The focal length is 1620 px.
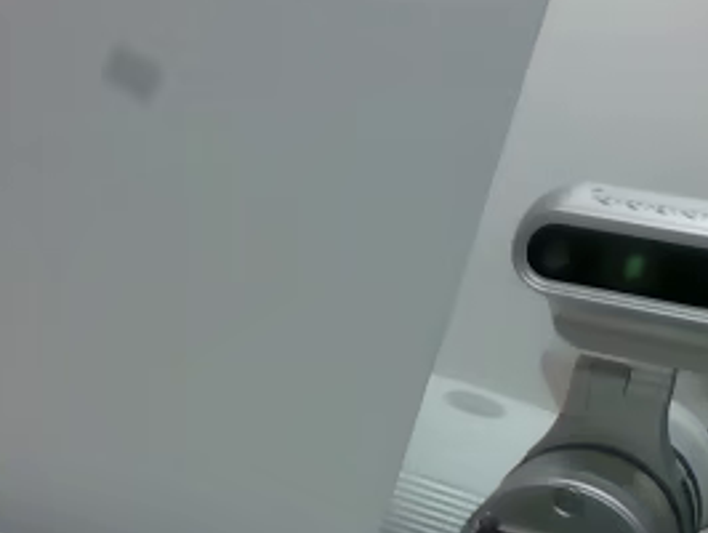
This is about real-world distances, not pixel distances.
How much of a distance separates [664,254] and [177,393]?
46.9 centimetres

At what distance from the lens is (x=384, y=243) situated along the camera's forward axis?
0.887 metres

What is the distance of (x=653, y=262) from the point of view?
1.533ft

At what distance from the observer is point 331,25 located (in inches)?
34.83

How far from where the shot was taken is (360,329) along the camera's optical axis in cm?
88.8

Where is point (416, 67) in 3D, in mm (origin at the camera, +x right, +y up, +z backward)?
(32, 104, -884)

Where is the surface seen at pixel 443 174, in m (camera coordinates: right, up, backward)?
(0.047, 0.048, -0.885)

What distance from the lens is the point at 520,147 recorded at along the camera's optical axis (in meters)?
2.931

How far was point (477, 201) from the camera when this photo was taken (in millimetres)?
882

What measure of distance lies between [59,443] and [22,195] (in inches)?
5.50

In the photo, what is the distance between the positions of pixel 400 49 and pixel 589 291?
43.0cm

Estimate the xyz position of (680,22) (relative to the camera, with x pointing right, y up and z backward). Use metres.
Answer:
(0.546, 0.408, -2.909)

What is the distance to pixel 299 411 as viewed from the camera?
2.921 ft

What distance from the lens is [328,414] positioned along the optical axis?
0.890 m

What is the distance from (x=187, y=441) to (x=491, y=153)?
0.225m

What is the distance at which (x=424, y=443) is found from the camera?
9.281 ft

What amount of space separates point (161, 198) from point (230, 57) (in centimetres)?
8.4

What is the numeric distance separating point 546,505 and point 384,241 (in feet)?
1.453
